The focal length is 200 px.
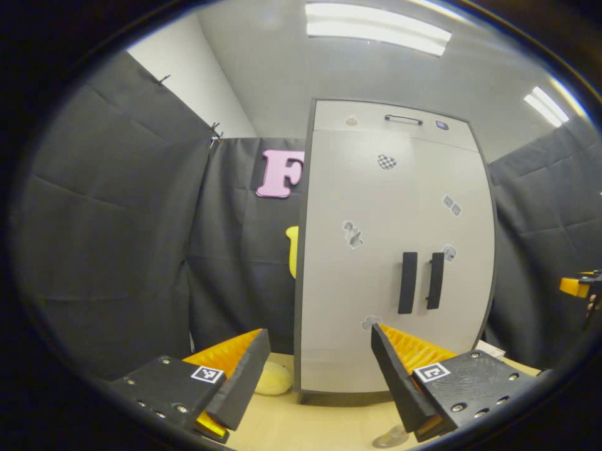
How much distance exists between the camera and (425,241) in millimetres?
406

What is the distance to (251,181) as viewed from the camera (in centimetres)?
108.5

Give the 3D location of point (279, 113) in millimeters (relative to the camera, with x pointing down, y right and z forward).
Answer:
(-1757, -325, 2356)

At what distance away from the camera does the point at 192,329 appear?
0.80 metres

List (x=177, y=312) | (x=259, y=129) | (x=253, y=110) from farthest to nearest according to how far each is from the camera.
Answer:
1. (x=259, y=129)
2. (x=253, y=110)
3. (x=177, y=312)

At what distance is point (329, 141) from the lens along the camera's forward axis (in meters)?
0.48

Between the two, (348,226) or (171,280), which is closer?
(348,226)

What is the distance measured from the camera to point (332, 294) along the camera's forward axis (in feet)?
1.38

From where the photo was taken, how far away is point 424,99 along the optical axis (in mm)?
1597

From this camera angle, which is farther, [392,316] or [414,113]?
[414,113]

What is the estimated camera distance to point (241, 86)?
1832 millimetres

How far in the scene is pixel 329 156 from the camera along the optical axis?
0.47 meters

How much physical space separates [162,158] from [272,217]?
67.9 centimetres

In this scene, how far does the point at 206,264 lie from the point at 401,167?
955mm

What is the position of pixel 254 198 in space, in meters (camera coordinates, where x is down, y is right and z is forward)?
(-0.163, -0.250, 1.054)

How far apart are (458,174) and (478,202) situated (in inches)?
4.21

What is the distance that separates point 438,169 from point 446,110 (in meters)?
2.38
